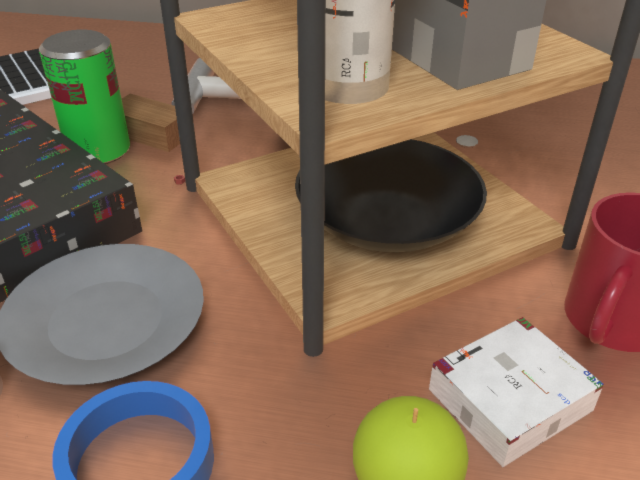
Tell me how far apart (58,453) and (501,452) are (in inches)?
10.64

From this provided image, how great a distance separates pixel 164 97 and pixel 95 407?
0.48m

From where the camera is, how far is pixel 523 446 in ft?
1.42

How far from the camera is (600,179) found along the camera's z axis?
0.69 m

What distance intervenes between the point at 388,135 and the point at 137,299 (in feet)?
0.82

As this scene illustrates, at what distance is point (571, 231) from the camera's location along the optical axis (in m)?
0.59

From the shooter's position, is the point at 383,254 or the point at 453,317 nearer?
the point at 453,317

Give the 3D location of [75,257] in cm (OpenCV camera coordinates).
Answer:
(-20.3, 1.4, 57.2)

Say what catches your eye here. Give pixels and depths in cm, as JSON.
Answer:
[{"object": "bowl", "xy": [400, 197], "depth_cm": 63.7}, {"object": "block", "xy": [151, 122], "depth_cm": 72.4}]

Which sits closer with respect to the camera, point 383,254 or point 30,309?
point 30,309

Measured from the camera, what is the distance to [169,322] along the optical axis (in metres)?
0.52

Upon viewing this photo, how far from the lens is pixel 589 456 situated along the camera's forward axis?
0.44 meters

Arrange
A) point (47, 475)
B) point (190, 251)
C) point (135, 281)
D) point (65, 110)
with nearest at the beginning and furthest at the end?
point (47, 475) → point (135, 281) → point (190, 251) → point (65, 110)

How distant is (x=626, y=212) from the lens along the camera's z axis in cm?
52.7

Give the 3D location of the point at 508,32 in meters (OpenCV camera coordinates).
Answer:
(0.125, -0.138, 0.459)

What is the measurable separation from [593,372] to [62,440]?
36.3 cm

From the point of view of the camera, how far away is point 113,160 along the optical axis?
28.11 inches

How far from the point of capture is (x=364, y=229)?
598mm
